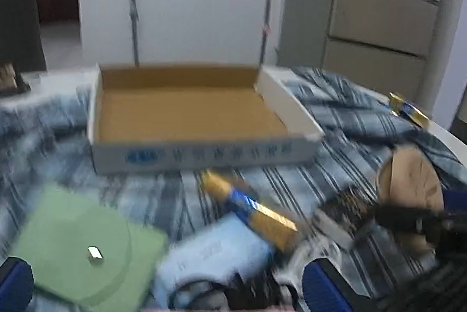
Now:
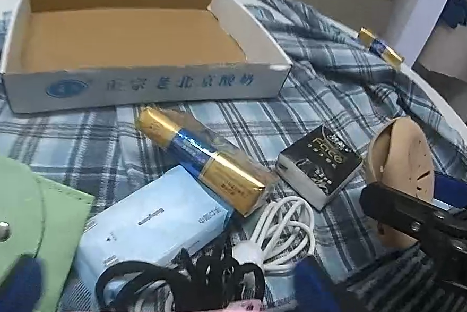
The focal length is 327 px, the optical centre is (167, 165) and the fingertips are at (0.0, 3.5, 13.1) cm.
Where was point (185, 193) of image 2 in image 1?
[237, 234]
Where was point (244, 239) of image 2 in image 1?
[283, 271]
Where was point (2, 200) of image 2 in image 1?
[98, 236]
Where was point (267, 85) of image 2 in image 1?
[304, 153]
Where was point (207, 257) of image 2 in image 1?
[254, 277]
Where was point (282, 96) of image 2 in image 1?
[317, 161]
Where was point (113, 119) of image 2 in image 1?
[178, 181]
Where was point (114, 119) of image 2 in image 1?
[180, 180]
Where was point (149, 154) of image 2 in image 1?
[209, 208]
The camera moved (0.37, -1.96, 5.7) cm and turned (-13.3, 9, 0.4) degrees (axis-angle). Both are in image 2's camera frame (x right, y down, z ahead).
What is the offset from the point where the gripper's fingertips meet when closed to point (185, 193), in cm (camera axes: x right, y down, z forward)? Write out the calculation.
Same point in image 1: (237, 234)
Lens distortion: too large to triangulate
Estimated depth: about 17.3 cm
Right of the camera = (x - centre x) * depth / focal length = (185 - 167) * 17.3 / 327 = 1.0 cm
Down from the camera = (y - centre y) * depth / focal length = (193 - 165) * 17.3 / 327 = 1.5 cm
From the fingertips = (right, down, depth) - fingertips = (1.0, 1.5, 17.3) - (0.0, 3.5, 13.1) = (1.0, -2.0, 4.2) cm
Would closing now pinch that exact spot? no
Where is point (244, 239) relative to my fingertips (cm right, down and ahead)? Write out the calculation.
Same point in image 1: (283, 271)
Lens distortion: too large to triangulate
Estimated depth: about 18.4 cm
Right of the camera: about 4.5 cm
Down from the camera: about 4.3 cm
From the fingertips = (right, down, depth) - fingertips = (4.5, 4.3, 18.4) - (0.0, 3.5, 13.1) = (4.5, 0.8, 5.3) cm
Would closing now pinch that exact spot? no
